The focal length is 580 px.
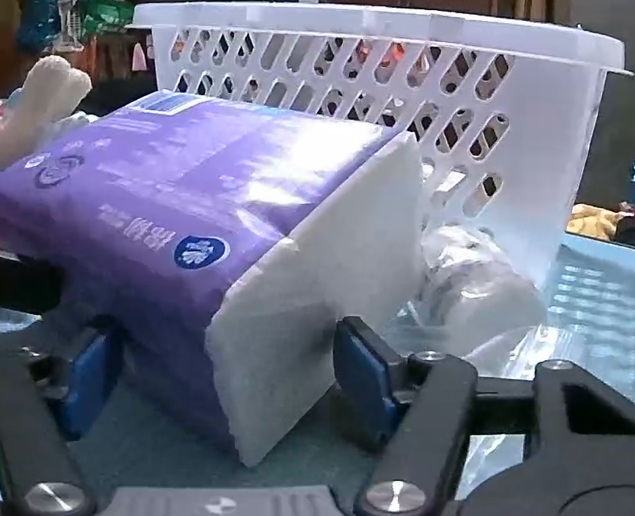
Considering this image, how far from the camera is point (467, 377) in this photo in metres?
0.097

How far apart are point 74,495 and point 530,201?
0.795 ft

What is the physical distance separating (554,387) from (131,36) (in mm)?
3433

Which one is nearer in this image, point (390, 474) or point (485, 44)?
point (390, 474)

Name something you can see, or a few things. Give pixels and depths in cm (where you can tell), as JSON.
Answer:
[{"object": "basket", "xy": [393, 105], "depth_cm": 26.5}, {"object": "clear plastic bag", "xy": [478, 284]}]

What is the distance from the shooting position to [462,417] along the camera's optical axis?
0.085 metres

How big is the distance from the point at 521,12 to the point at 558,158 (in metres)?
2.608

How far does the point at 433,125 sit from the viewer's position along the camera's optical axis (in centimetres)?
25.9

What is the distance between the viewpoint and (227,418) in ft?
0.427

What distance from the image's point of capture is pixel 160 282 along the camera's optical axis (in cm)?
12.1

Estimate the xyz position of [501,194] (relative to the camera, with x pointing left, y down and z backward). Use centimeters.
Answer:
(-8.6, -2.7, -26.0)

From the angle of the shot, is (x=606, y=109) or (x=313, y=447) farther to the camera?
(x=606, y=109)

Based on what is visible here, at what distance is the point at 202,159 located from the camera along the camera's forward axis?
0.152m

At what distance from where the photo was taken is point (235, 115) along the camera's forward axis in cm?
17.0

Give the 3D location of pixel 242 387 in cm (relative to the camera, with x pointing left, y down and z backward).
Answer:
(1.6, 2.9, -12.7)

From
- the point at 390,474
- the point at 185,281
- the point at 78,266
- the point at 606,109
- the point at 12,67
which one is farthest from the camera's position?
the point at 12,67

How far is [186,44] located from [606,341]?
27.3 cm

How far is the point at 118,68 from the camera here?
305.8 centimetres
